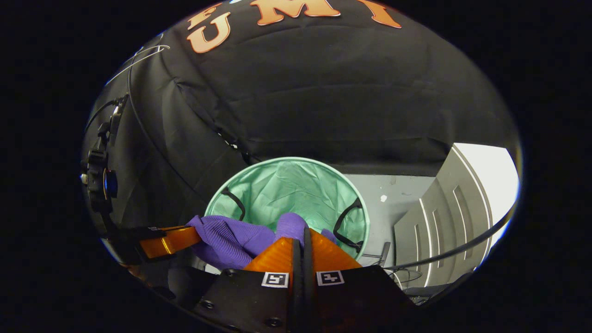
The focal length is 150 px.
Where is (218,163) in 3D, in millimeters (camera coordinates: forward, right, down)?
(1050, -629, -65)

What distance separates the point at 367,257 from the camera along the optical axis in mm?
596

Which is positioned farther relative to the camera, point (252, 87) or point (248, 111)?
point (248, 111)

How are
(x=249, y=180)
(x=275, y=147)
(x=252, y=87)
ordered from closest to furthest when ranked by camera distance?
1. (x=249, y=180)
2. (x=252, y=87)
3. (x=275, y=147)

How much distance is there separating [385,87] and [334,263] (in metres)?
0.840

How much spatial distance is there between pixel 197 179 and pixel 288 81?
94.8 centimetres

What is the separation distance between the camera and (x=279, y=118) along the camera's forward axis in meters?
0.902

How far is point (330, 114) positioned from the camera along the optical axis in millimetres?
804

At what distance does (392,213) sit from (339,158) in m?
0.657

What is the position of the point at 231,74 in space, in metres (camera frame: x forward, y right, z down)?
(0.603, -0.371, -0.620)

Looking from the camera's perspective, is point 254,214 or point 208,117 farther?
point 208,117

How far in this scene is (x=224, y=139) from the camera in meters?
1.086

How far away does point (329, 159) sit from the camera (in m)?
1.226

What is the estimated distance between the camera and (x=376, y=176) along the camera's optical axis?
1.006 metres

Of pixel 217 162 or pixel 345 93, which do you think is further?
pixel 217 162

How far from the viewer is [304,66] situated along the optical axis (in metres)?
0.540

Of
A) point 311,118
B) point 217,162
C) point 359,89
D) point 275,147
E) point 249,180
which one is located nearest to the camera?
point 249,180

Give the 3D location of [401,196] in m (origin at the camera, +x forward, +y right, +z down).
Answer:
(0.805, 0.715, 0.206)

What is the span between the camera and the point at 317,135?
3.263ft

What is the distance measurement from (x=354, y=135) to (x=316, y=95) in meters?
0.410

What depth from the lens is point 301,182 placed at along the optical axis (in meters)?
0.487

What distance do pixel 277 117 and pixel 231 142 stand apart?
0.506m

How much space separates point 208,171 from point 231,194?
782mm
